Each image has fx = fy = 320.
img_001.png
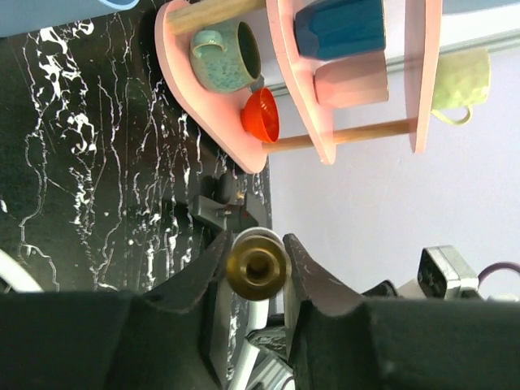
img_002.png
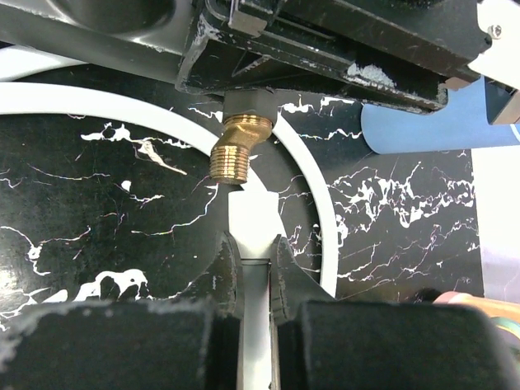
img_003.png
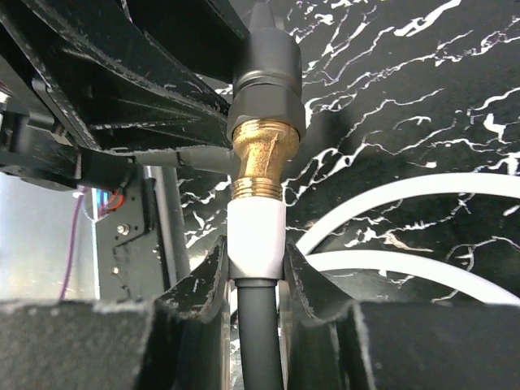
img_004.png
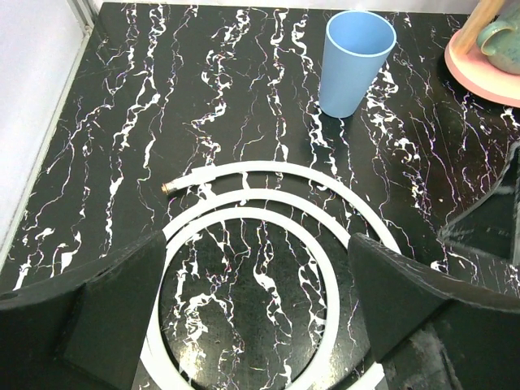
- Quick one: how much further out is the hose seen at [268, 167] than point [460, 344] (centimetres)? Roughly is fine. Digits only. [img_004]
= 38
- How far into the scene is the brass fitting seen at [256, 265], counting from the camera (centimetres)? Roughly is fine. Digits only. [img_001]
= 12
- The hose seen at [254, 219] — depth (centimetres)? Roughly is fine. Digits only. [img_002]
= 13
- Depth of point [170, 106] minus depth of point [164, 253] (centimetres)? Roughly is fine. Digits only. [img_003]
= -25
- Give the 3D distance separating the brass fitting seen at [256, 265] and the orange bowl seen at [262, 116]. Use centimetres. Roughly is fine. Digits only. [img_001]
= 51
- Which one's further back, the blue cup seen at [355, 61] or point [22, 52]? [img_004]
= point [22, 52]
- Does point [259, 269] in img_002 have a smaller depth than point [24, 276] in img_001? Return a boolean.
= True
